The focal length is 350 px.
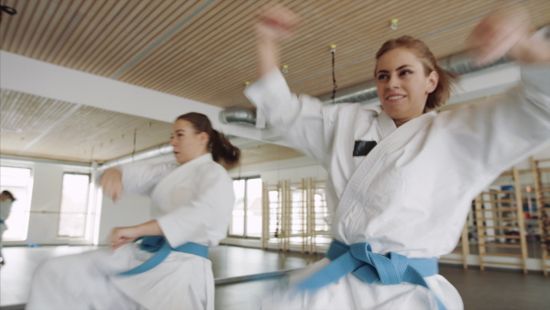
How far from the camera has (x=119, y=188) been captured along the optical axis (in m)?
1.65

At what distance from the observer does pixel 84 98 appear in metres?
4.77

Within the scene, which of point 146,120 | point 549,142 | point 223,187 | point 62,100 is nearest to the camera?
point 549,142

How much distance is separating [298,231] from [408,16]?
392 centimetres

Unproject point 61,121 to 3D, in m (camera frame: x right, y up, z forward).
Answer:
(-3.14, 0.49, 5.20)

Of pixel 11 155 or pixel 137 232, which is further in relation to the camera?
pixel 11 155

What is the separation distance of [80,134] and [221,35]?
10.5 feet

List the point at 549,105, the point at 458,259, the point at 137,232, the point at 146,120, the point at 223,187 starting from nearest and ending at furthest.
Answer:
the point at 549,105
the point at 137,232
the point at 223,187
the point at 146,120
the point at 458,259

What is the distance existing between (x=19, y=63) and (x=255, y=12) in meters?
3.00

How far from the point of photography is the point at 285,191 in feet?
20.5

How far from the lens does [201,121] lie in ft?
6.93

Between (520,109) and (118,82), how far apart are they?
5.33 metres

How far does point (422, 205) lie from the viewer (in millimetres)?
832

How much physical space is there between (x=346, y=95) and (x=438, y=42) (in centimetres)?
148

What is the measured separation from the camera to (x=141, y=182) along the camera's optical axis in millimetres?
1949

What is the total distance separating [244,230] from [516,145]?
18.3 feet

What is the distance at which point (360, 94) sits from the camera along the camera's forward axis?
5.10 m

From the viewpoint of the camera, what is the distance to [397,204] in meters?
0.82

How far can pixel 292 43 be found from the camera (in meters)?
4.07

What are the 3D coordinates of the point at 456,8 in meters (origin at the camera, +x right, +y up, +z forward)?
(1.76, 1.42, 3.42)

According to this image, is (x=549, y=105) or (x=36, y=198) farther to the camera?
(x=36, y=198)

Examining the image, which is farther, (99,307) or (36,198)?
(36,198)

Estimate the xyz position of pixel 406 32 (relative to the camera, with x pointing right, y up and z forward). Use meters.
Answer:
(1.44, 1.34, 3.86)
